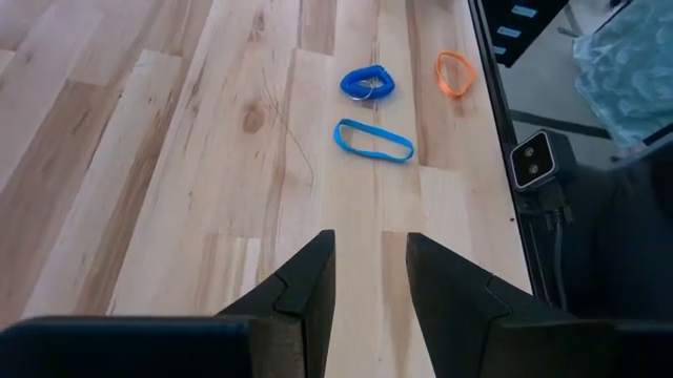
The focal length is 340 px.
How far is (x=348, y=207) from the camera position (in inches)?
11.15

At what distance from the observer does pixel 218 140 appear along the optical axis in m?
0.285

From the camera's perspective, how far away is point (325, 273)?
8.1cm

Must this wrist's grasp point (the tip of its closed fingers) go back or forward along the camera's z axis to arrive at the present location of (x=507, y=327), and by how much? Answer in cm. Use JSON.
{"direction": "back", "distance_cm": 5.6}

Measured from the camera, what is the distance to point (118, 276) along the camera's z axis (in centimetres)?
22.2

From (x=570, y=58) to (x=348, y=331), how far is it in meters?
2.518

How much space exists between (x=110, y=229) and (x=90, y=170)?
2.02 inches

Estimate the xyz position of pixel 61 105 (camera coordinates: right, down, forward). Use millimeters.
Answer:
(-220, -68, 267)

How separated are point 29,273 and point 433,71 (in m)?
0.396

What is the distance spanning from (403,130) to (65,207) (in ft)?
0.922

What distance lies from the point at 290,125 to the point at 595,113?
7.223 ft

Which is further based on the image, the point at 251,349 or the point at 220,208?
the point at 220,208

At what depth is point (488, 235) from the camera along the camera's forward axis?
30.1 centimetres

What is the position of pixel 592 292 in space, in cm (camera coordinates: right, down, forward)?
(21.9, 8.7, 29.0)

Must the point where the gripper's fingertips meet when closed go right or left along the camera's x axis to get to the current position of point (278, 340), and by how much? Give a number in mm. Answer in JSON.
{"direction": "left", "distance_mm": 18}

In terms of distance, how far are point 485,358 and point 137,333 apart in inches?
2.17

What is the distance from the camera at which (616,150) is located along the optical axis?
178.2 centimetres

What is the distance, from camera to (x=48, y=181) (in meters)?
0.239

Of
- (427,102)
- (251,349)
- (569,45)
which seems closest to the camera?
(251,349)

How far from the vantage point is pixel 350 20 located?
393 millimetres

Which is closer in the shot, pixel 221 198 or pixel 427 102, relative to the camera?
pixel 221 198

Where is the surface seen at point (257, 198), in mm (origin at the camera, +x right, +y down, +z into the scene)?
(-64, 6, 268)

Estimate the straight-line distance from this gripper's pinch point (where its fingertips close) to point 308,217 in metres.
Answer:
0.165

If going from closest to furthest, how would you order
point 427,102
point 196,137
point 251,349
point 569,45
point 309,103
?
1. point 251,349
2. point 196,137
3. point 309,103
4. point 427,102
5. point 569,45

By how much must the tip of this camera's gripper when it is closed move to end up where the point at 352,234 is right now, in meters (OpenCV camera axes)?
(0.001, 0.015, 0.163)

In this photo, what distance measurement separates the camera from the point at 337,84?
13.49 inches

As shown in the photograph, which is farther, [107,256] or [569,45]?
[569,45]
